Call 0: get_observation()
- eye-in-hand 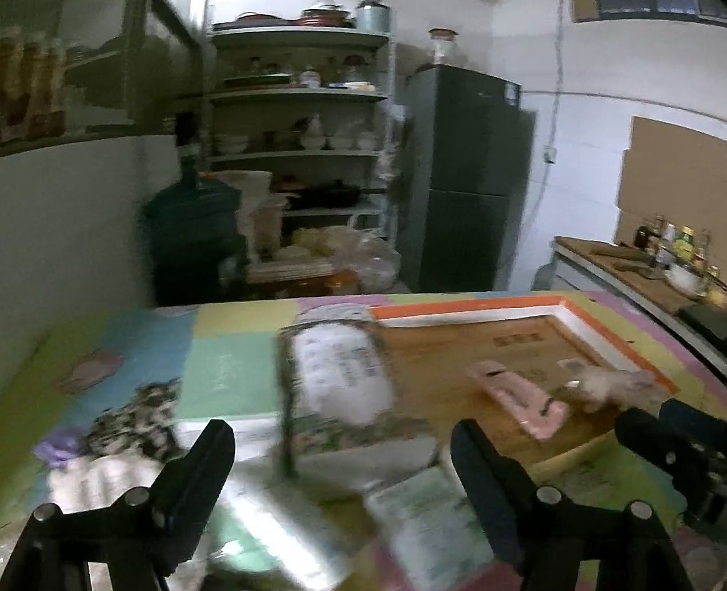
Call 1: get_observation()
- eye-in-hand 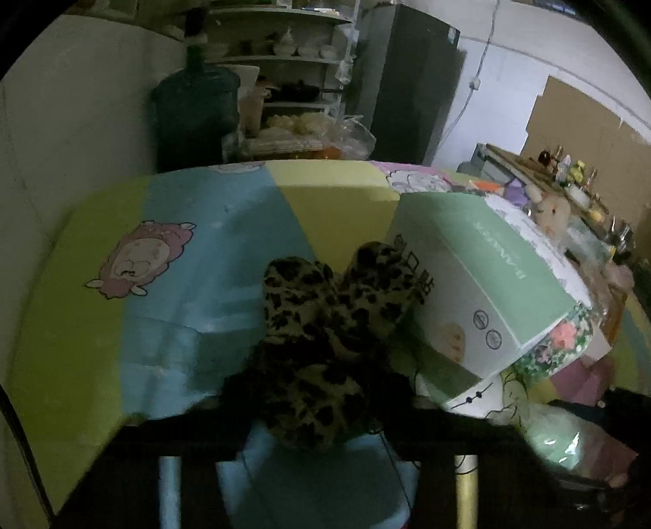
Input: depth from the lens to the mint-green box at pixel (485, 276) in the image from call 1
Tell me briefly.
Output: About 8.8 cm from the camera.
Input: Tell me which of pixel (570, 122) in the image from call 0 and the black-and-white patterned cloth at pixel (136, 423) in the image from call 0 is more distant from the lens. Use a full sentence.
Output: The farther one is pixel (570, 122) in the image from call 0.
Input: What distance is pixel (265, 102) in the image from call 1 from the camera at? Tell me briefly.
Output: I'd say 147.9 cm.
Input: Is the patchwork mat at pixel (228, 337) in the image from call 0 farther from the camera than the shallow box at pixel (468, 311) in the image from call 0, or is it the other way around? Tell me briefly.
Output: The shallow box.
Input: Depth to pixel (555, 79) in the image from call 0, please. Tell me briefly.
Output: Somewhere near 157.2 cm.
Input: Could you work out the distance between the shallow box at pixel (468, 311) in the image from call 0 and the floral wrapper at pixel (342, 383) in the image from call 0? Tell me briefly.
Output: It's about 23.3 cm.
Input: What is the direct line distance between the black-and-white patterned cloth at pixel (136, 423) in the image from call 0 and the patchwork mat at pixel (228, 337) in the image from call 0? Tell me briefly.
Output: roughly 9.7 cm
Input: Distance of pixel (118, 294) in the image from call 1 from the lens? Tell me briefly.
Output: Somewhere near 13.3 cm.
